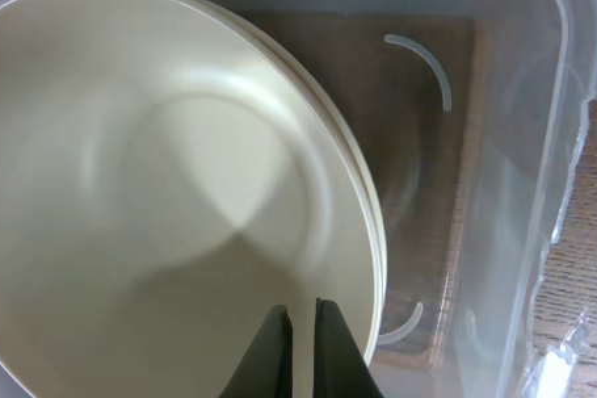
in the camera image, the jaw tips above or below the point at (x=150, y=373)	above
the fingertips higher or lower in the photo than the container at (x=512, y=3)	lower
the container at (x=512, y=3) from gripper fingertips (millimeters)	140
